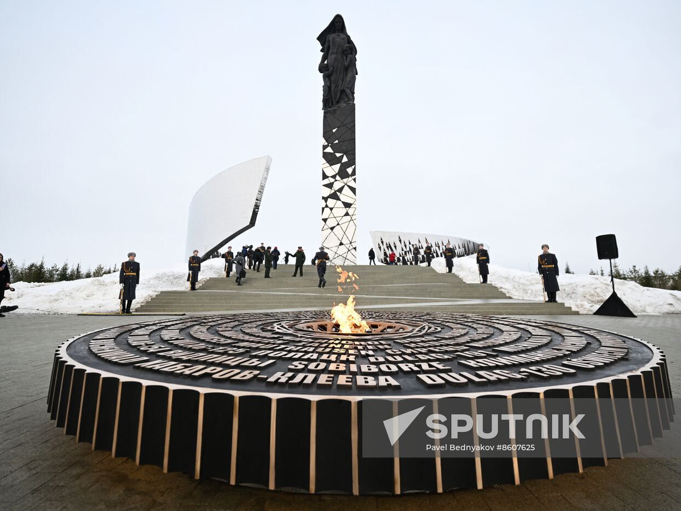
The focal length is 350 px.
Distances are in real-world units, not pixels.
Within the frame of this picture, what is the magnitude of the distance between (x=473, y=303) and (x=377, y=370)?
9567mm

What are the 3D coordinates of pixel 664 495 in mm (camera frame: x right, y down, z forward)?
(1442, 1071, 1584)

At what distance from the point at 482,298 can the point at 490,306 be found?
185 cm

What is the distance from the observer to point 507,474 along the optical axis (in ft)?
5.12

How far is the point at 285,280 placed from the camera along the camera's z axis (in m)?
15.1

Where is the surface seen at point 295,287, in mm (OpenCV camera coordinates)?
(-1797, 1261, 13823)

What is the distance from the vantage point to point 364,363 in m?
2.16

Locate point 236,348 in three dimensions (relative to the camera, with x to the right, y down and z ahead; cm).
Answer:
(-78, 69, 261)

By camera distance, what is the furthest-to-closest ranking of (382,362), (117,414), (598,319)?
(598,319) → (382,362) → (117,414)

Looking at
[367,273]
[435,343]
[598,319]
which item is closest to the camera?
[435,343]

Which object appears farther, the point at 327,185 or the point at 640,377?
the point at 327,185

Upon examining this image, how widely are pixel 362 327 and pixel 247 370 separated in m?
1.88

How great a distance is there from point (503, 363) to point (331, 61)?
29412mm

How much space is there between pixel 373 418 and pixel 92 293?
1383cm

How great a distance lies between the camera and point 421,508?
1.47 metres

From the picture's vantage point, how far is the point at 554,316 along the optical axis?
942 cm

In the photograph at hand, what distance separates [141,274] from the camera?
48.4ft

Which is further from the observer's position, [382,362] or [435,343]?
[435,343]

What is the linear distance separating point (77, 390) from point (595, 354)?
3.33 metres

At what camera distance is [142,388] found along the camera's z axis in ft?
5.60

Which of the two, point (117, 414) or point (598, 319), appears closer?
point (117, 414)

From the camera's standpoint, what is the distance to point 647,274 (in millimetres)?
26348

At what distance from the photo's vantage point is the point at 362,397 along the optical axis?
1.49 meters
